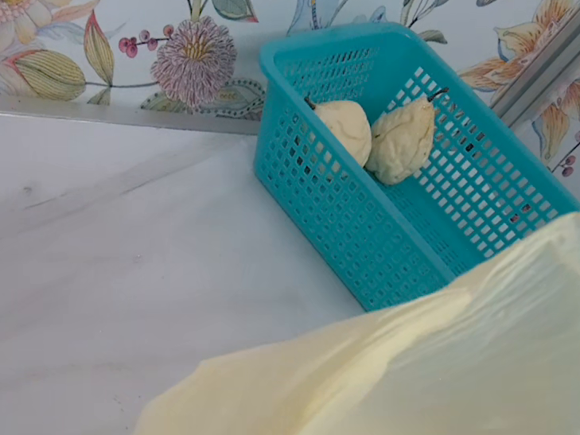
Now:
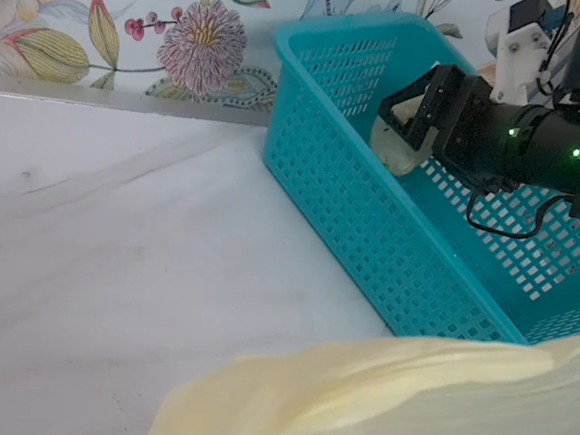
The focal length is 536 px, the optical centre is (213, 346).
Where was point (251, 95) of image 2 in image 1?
[243, 105]
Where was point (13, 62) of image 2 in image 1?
[13, 82]
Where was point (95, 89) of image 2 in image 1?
[92, 105]
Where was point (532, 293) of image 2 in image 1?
hidden
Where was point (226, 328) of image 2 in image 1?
[221, 330]
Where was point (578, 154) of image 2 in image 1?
moved
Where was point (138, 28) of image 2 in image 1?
[132, 45]
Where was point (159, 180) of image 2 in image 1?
[154, 191]
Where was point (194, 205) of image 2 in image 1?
[188, 214]
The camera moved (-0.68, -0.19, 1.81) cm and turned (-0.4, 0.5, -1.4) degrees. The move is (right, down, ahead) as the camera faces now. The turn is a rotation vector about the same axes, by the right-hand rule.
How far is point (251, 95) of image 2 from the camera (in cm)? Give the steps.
In image 1: (243, 105)
Lens distortion: small, but non-square pixels can throw off triangulation
Estimated depth ≈ 56.9 cm
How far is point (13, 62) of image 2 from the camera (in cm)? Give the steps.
In image 1: (13, 82)
Lens distortion: small, but non-square pixels can throw off triangulation
Estimated depth ≈ 44.5 cm
